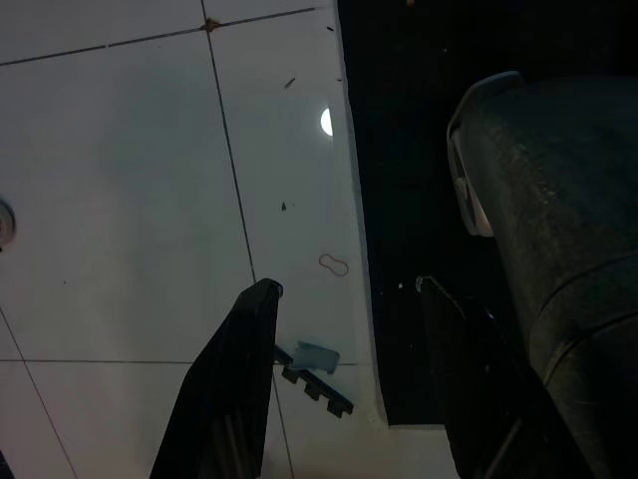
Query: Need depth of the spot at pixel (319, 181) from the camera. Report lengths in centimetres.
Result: Depth: 64 cm.
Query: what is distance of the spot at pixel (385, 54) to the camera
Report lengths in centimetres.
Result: 56 cm or so.
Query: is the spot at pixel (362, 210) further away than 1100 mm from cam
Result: No.
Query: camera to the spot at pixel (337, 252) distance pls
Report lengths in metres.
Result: Roughly 0.67 m from the viewpoint.
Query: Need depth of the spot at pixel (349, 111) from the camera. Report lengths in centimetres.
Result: It's about 59 cm away.
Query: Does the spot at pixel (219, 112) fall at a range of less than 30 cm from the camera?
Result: No.
